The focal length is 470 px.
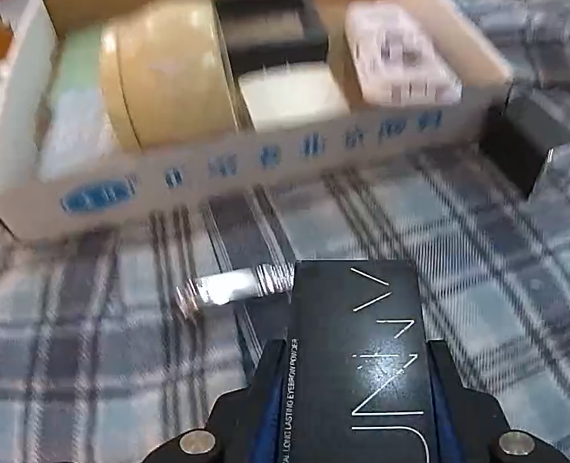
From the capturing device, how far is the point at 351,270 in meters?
0.13

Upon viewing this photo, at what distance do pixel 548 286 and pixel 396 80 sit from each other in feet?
0.34

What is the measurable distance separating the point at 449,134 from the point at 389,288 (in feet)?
0.40

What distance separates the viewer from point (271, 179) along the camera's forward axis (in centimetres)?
20.4

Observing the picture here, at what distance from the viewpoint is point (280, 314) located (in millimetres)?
170

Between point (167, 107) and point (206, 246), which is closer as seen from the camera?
point (167, 107)

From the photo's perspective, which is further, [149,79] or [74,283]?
[74,283]

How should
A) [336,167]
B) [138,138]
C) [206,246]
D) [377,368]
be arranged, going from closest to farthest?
[377,368] < [138,138] < [206,246] < [336,167]

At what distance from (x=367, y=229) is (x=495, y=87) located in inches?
3.49

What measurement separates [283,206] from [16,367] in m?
0.13

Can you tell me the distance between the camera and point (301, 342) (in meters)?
0.11

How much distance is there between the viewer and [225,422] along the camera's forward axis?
8.7 centimetres

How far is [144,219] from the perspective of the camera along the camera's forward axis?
199mm

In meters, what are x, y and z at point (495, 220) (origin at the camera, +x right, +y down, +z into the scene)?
(0.091, -0.005, 0.191)

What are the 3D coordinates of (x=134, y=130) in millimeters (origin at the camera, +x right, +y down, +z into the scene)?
(-57, -37, 168)

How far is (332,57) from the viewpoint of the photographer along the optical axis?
260mm

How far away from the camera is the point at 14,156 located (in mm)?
195

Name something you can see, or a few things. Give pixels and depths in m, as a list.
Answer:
- black box (361, 381): 0.100 m
- round tin (164, 81): 0.160 m
- tray (233, 173): 0.194 m
- small black block (526, 143): 0.185 m
- silver strip (233, 286): 0.175 m
- white case (394, 57): 0.198 m
